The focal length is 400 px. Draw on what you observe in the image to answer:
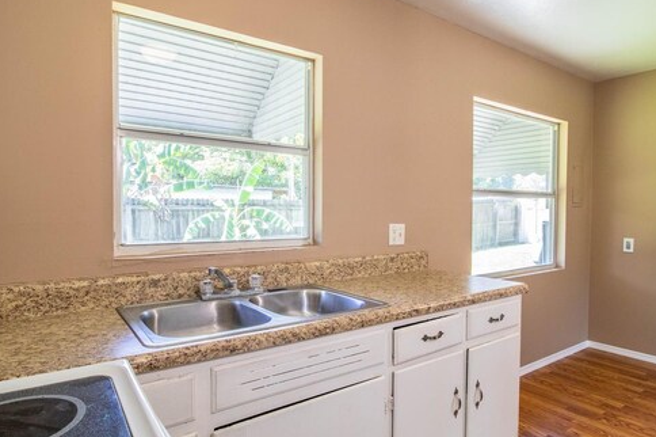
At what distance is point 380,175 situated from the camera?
213 centimetres

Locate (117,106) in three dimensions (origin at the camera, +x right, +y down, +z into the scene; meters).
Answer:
(-0.78, -0.41, 1.47)

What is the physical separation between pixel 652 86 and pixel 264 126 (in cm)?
329

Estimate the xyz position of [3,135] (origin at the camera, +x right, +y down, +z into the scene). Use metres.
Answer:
(-1.00, -0.26, 1.22)

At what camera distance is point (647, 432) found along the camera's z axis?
227 centimetres

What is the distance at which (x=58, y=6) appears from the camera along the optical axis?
130cm

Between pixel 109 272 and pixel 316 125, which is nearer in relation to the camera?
pixel 109 272

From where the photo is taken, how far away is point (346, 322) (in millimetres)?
1248

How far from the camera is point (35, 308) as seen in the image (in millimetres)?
1233

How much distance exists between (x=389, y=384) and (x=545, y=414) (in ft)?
5.44

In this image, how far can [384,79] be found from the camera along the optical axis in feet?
7.05

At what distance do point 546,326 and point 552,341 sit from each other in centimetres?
17

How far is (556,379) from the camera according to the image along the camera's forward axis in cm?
296

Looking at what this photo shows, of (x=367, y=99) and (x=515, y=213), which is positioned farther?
(x=515, y=213)

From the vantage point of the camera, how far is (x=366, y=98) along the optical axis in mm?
2070

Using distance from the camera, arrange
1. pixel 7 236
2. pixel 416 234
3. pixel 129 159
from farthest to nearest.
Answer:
pixel 416 234
pixel 129 159
pixel 7 236

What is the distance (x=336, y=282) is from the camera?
1867mm

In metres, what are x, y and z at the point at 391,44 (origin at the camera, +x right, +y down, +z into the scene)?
(0.33, -0.93, 2.18)

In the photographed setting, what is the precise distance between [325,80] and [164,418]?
1.55 meters

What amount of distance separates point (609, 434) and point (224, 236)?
2350 millimetres

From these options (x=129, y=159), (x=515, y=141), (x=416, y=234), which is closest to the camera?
(x=129, y=159)

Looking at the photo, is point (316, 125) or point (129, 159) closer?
point (129, 159)

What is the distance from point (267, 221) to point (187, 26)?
2.81 ft
